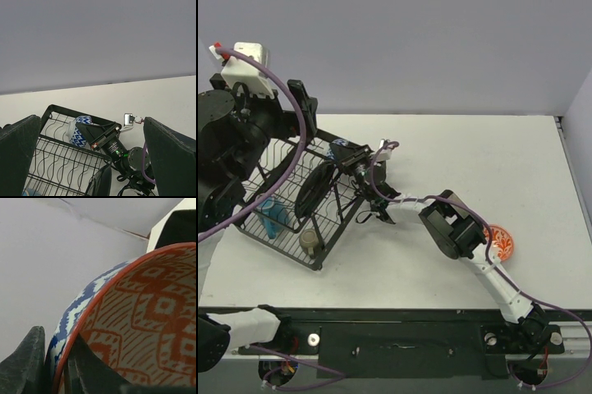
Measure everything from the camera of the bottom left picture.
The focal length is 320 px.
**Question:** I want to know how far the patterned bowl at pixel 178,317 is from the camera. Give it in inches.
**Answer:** Roughly 6.7 in.

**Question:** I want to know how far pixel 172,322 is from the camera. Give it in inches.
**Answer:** Roughly 6.7 in.

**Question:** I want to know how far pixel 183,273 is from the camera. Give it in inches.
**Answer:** Roughly 6.0 in.

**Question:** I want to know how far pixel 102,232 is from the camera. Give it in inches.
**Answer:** Roughly 23.6 in.

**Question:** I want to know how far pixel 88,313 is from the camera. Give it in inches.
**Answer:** Roughly 4.4 in.

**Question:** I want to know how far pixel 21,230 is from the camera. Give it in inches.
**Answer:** Roughly 21.9 in.

